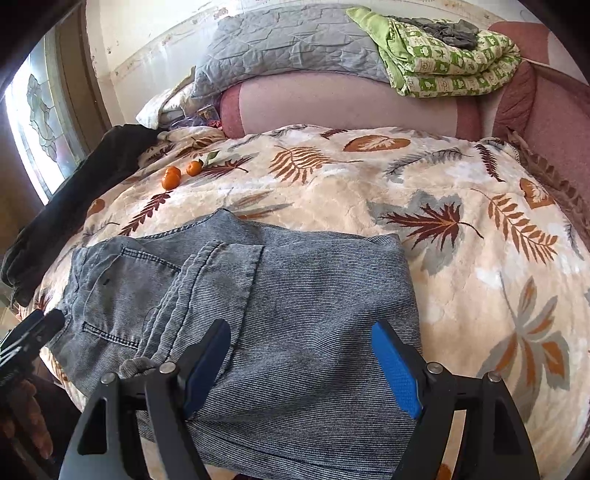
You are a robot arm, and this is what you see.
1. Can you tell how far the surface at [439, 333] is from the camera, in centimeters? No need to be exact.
The photo places the surface at [439, 333] at a depth of 14 centimetres.
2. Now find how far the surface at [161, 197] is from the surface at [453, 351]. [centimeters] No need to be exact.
Taking depth into account, the surface at [453, 351] and the surface at [161, 197] are 49 centimetres apart.
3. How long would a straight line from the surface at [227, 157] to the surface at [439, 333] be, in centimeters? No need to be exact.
The surface at [439, 333] lies at a distance from the surface at [227, 157] of about 49 centimetres.
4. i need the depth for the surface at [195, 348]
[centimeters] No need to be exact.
The camera is separated from the surface at [195, 348] by 8 centimetres.
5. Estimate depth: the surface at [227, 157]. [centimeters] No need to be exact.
Relative to the camera, the surface at [227, 157] sits at a depth of 45 centimetres.
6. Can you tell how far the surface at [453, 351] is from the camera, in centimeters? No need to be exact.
The depth at the surface at [453, 351] is 13 centimetres.
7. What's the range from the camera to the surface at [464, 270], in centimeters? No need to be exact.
From the viewpoint of this photo, the surface at [464, 270] is 18 centimetres away.
